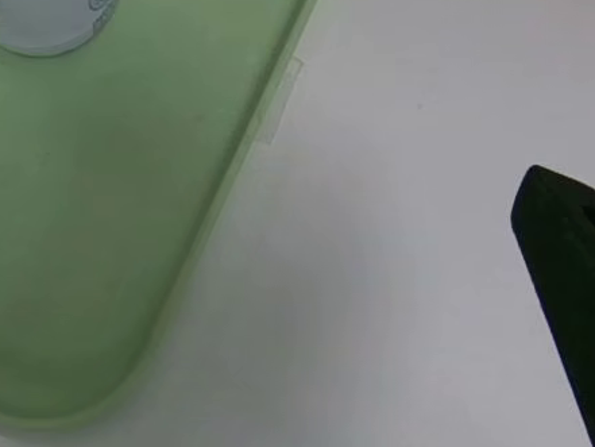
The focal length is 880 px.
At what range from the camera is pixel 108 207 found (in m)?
0.261

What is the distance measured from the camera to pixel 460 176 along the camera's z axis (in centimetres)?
27.7

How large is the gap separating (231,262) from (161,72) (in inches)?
2.57

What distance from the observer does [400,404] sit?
255 mm

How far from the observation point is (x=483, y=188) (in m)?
0.277

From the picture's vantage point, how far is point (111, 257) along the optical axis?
256mm

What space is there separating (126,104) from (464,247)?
0.360 feet

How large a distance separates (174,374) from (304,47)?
11.1 centimetres

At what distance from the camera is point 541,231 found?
120mm

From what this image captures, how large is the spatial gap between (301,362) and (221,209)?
51mm

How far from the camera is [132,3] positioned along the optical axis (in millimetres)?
282

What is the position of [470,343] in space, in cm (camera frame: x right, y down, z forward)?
(4.6, 3.4, 26.2)

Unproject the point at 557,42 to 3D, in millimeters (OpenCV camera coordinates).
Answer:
(77, -56, 294)

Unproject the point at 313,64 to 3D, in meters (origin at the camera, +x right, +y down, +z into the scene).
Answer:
(0.004, -0.050, 0.284)

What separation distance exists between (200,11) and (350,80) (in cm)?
5.2

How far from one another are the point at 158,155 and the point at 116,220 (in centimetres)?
2.4

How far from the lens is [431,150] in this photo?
279 millimetres

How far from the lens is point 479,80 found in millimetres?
288
